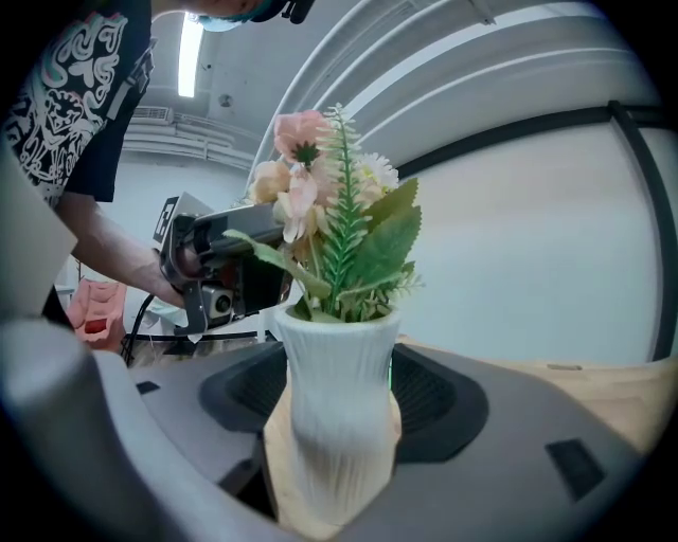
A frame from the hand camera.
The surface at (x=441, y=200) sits 0.868 metres from the camera.
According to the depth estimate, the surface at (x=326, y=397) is 0.077 metres from the camera.
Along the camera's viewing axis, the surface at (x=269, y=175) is 0.100 metres out.
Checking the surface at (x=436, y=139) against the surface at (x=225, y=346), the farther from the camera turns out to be the surface at (x=225, y=346).
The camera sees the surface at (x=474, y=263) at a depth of 0.724 metres.
